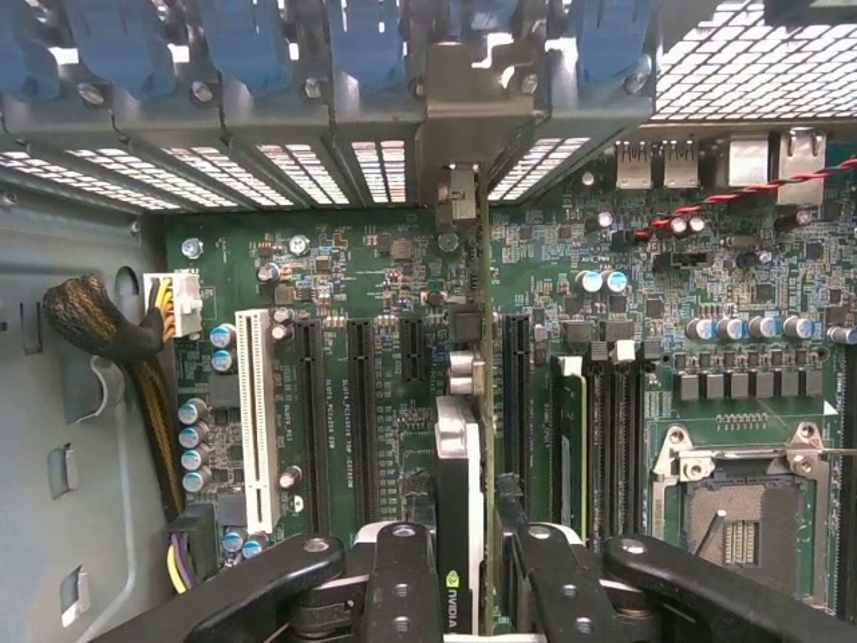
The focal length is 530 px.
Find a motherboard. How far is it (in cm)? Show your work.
Location: (667, 361)
Edges: (176, 342), (845, 393)
Span in pixels = √((845 - 176)² + (393 - 342)²) = 671 px
Physical span ≈ 27.6 cm
Depth = focal length · physical span / span in pixels = 530 · 27.6 / 671 = 21.8 cm
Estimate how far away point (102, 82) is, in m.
0.095
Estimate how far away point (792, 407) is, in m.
0.218
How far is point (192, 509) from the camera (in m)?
0.208
